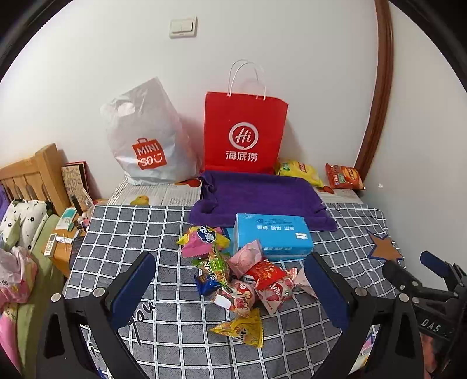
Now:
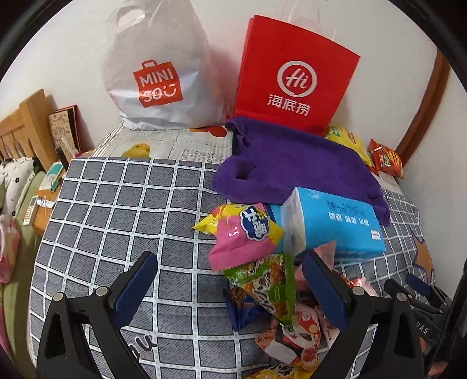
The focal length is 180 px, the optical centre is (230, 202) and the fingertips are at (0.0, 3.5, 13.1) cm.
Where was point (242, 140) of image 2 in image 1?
[208, 188]
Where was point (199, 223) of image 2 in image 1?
[180, 240]
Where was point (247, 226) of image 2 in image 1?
[201, 235]
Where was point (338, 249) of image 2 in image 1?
[264, 246]
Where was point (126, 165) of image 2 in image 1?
[134, 210]
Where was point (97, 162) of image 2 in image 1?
[115, 208]
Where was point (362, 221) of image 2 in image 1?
[287, 228]
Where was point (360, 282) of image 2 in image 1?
[295, 270]
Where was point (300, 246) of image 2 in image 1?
[237, 247]
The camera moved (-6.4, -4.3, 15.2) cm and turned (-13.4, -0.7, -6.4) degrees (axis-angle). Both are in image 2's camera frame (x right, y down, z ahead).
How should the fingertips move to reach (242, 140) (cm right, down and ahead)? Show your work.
In image 1: (208, 188)
Lens distortion: small
With the camera's turn undone = (208, 188) rotated by (13.4, 0.7, 6.4) degrees = (213, 142)
Parallax in x = 213 - 242 = -29 px
Pixels from centre = 213 - 230 = -17 px
Depth = (focal length * move right - pixels from centre * move ahead) / parallax = (180 * (-6.4) - (-17) * 15.2) / (-29) = (-1152 - (-258.4)) / (-29) = -893.6 / (-29) = 30.8 cm
Right of the camera ~ 2.2 cm
Down from the camera ~ -11.2 cm
Offset = (right, down, depth) - fingertips = (2.2, -11.2, 30.8) - (0.0, 3.5, 13.1) = (2.2, -14.7, 17.7) cm
Between the fingers? no
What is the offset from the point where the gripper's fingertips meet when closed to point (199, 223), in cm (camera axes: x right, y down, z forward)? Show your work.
In image 1: (180, 240)
Lens distortion: small
With the camera's turn undone = (180, 240) rotated by (13.4, 0.7, 6.4) degrees = (182, 192)
Parallax in y = 192 - 223 = -31 px
Pixels from centre = 192 - 202 = -10 px
Depth = (focal length * move down - pixels from centre * move ahead) / parallax = (180 * (-4.3) - (-10) * 15.2) / (-31) = (-774 - (-152)) / (-31) = -622 / (-31) = 20.1 cm
Right of the camera = (x - centre x) * depth / focal length = (199 - 230) * 20.1 / 180 = -3.5 cm
Down from the camera = (y - centre y) * depth / focal length = (223 - 202) * 20.1 / 180 = 2.3 cm
Offset = (right, down, depth) - fingertips = (-3.5, 2.3, 20.1) - (0.0, 3.5, 13.1) = (-3.5, -1.2, 7.0) cm
Between the fingers? no
